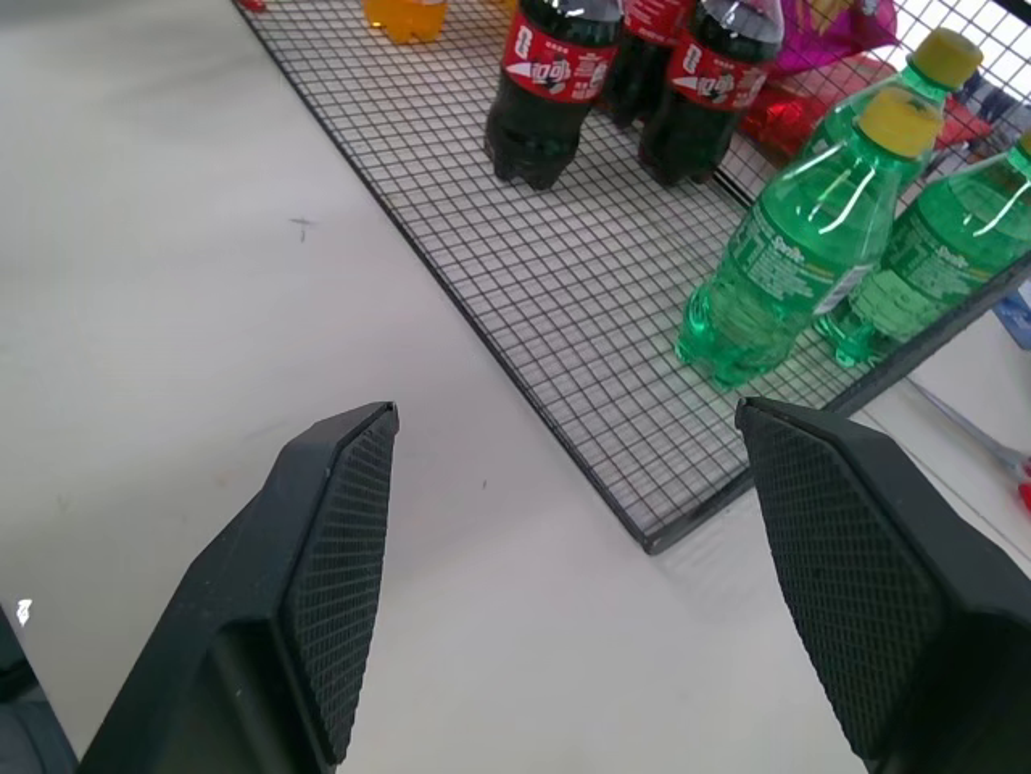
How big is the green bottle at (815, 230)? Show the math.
Real size ≈ 15.9 cm
Edges: (692, 363), (929, 108)
Apparent size = √((929 - 692)² + (363 - 108)²) = 348 px
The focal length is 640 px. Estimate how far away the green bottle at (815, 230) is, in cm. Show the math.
Distance = focal length × real size / apparent size = 640 × 15.9 / 348 = 29.2 cm
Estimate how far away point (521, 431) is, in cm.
31.8
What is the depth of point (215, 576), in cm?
6.2
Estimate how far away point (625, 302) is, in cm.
39.1
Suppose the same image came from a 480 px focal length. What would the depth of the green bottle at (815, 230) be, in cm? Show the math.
Distance = focal length × real size / apparent size = 480 × 15.9 / 348 = 21.9 cm
